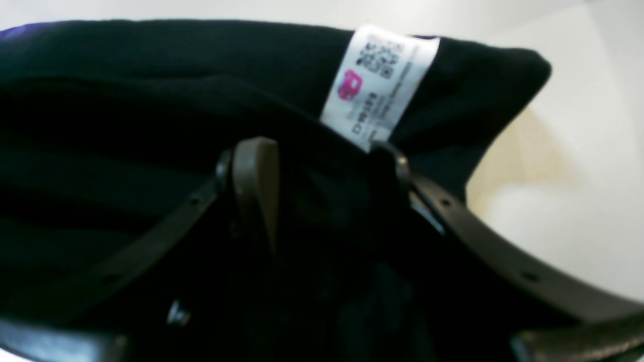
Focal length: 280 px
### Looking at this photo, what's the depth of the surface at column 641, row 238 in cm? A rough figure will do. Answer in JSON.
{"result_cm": 12}

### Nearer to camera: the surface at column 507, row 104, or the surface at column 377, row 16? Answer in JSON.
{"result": "surface at column 507, row 104"}

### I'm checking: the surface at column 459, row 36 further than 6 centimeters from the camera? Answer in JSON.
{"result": true}

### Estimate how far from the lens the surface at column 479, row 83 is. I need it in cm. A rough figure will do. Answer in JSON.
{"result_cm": 10}

